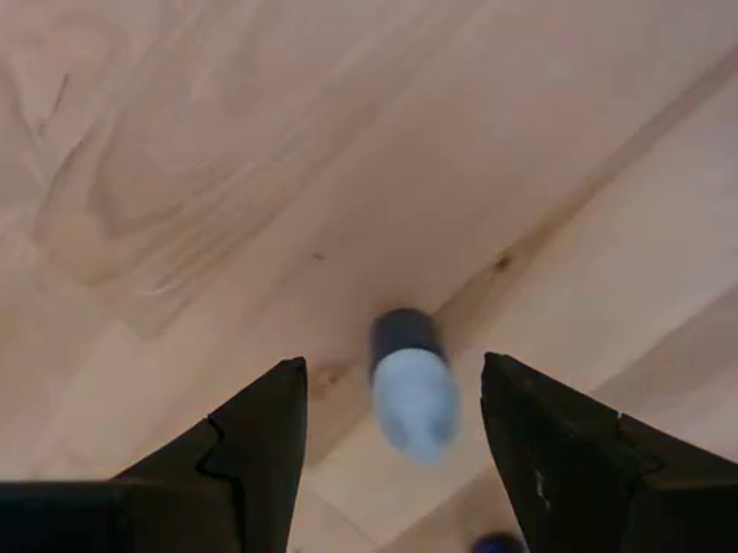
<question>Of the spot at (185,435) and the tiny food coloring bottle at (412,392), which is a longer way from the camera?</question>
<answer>The tiny food coloring bottle at (412,392)</answer>
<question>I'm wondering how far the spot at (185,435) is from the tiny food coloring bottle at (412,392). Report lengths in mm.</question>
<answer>60 mm</answer>
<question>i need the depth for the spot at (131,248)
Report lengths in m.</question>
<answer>0.138 m</answer>
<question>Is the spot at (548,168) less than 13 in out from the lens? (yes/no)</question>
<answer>Yes</answer>
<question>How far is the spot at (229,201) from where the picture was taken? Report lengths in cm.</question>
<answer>13.3 cm</answer>
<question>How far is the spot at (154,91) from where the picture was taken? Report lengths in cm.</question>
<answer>12.5 cm</answer>
